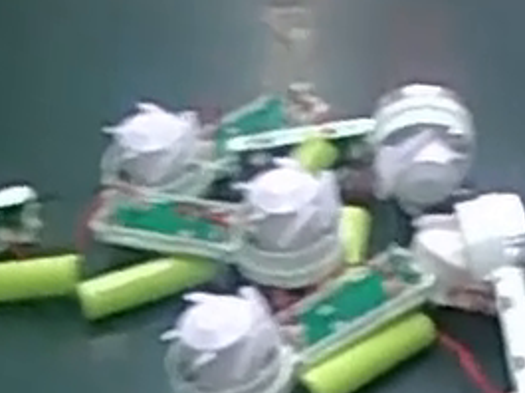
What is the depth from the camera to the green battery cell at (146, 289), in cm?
51.7
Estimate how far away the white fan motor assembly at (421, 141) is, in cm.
53.4
